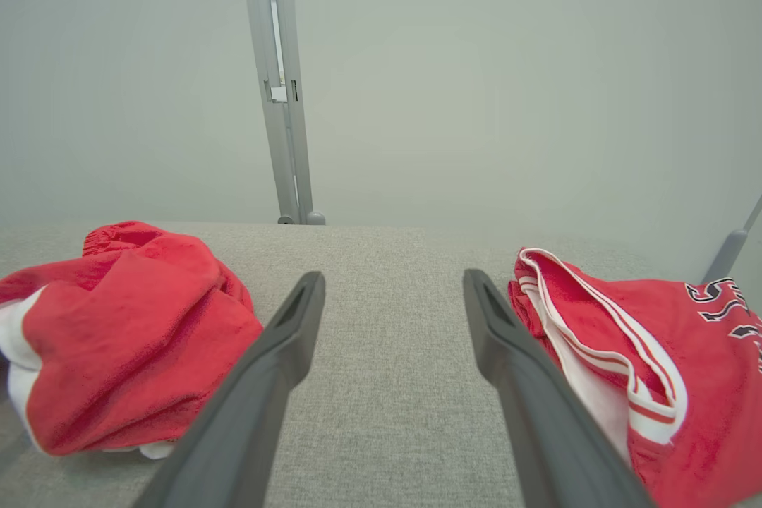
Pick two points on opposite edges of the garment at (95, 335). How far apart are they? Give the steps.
True span ≈ 14.0 cm
Opposite edges: (20, 416), (190, 236)
Apparent span = √((190 − 20)² + (416 − 236)²) = 248 px
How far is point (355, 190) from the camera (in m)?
0.745
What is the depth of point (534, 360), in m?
0.073
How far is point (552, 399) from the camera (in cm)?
6.5
